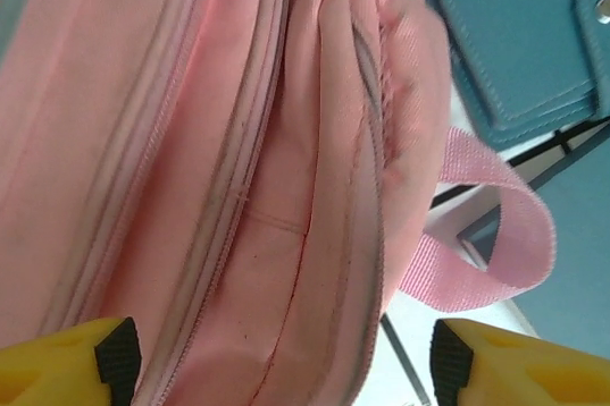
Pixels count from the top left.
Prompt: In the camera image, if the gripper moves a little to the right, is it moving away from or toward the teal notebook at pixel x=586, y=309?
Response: toward

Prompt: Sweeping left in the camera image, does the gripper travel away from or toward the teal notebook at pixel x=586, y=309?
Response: away from

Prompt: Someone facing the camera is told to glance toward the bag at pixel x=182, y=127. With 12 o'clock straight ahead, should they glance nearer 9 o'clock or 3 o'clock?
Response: 3 o'clock

